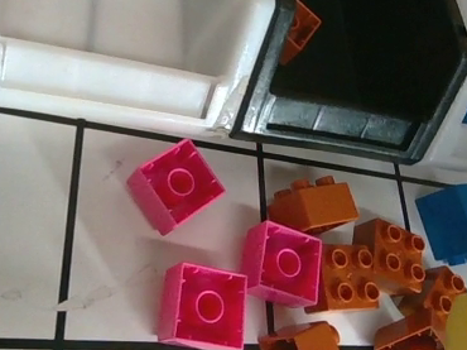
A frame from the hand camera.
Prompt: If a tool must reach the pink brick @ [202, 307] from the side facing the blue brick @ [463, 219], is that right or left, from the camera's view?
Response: right

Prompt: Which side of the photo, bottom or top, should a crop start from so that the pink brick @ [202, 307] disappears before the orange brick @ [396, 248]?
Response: bottom

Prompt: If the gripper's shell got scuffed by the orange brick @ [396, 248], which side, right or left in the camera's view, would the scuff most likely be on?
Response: right

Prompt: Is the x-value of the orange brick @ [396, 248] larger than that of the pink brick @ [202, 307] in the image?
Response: yes

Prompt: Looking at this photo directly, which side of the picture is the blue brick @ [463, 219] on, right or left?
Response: right

